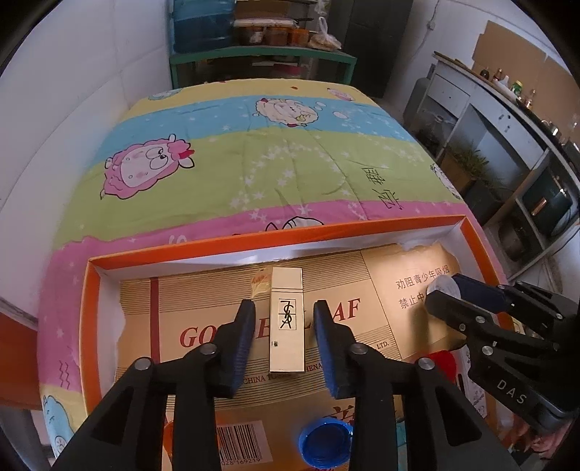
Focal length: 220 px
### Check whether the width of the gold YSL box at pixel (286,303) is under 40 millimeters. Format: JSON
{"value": true}

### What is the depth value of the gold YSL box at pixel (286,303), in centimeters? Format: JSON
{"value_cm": 11.4}

